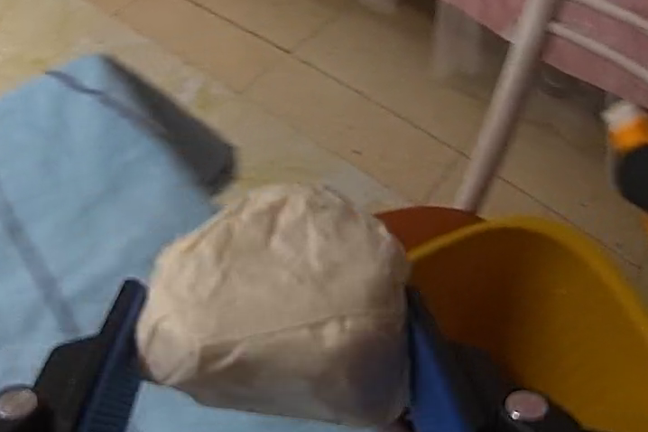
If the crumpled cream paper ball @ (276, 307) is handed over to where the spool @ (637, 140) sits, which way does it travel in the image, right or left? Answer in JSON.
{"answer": "right"}

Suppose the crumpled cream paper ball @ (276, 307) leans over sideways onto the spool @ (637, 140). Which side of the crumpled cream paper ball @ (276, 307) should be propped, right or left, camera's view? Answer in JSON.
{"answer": "right"}

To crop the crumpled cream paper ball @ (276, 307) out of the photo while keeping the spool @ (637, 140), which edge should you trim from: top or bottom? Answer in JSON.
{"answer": "bottom"}

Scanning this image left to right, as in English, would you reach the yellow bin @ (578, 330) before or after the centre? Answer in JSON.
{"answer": "after"}

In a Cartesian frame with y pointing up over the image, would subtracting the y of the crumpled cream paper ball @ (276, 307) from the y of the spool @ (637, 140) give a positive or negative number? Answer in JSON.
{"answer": "positive"}

